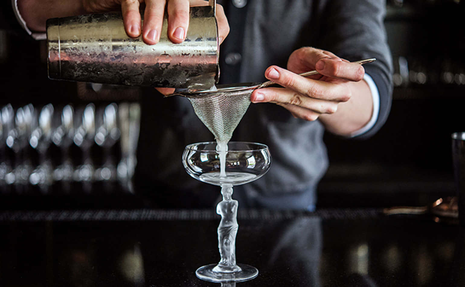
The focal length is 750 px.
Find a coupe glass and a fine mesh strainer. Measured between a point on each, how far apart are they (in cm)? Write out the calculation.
Coupe glass: at (235, 174), depth ≈ 78.5 cm
Fine mesh strainer: at (228, 104), depth ≈ 80.1 cm
Difference across the image ≈ 7.5 cm
Depth difference = 80.1 − 78.5 = 1.6 cm
Straight-line distance = √(difference across the image² + depth difference²) = √(7.5² + 1.6²) = 7.7 cm
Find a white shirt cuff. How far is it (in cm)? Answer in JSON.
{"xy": [375, 107], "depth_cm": 101.8}
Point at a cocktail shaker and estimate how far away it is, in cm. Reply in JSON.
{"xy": [133, 55], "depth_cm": 74.8}
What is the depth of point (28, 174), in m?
1.705
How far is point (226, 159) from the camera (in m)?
0.783
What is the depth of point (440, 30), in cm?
178.6
